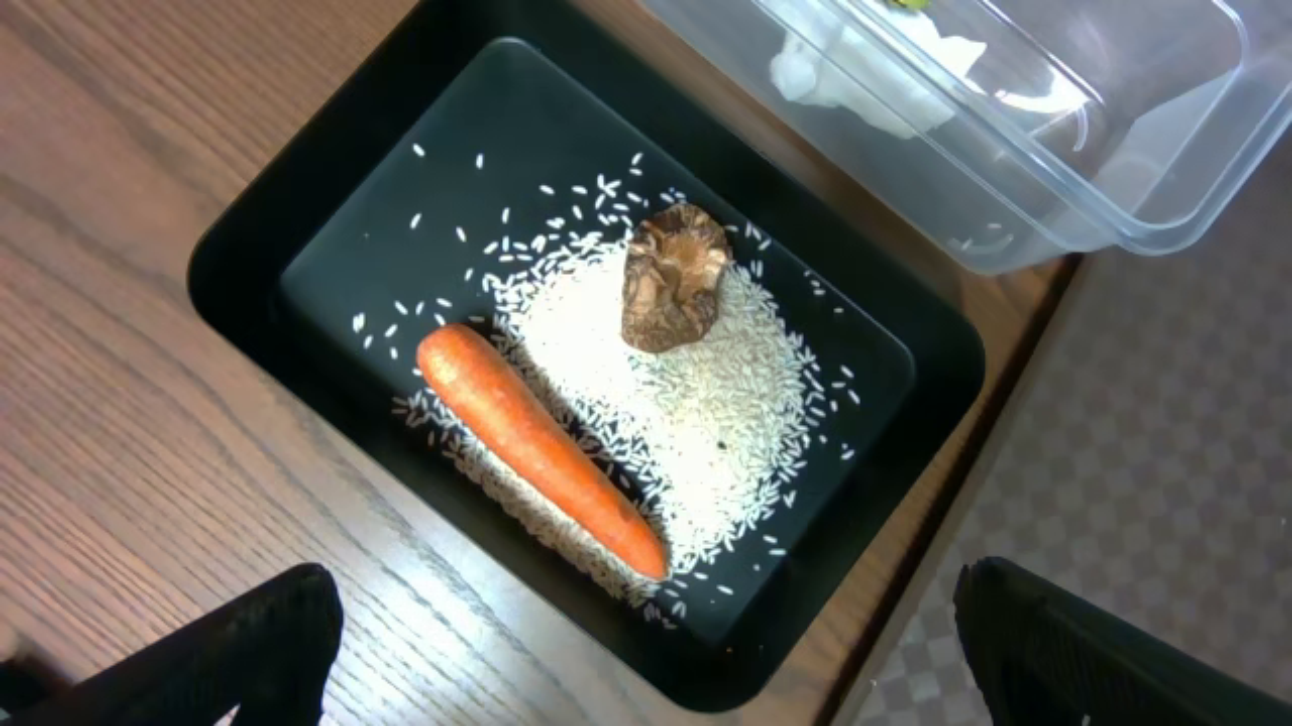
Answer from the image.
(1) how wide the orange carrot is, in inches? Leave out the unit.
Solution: 0.9
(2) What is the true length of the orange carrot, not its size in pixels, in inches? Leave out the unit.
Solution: 5.3
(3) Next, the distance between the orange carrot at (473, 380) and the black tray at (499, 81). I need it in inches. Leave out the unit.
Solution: 5.5
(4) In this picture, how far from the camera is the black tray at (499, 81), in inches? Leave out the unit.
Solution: 11.7
